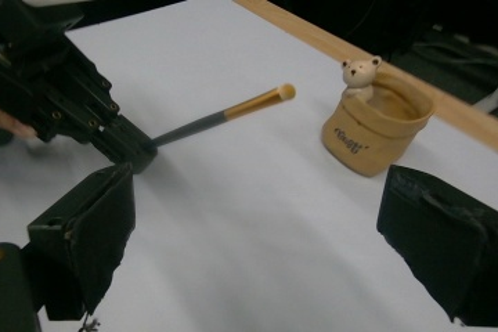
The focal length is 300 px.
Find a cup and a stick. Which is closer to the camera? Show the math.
Cup: pixel (375, 130), depth ≈ 26.6 cm
Stick: pixel (222, 119), depth ≈ 18.0 cm
Comparison: 18.0 < 26.6
Answer: stick
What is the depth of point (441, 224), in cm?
6.8
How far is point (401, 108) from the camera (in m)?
0.30
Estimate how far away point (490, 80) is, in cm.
153.9
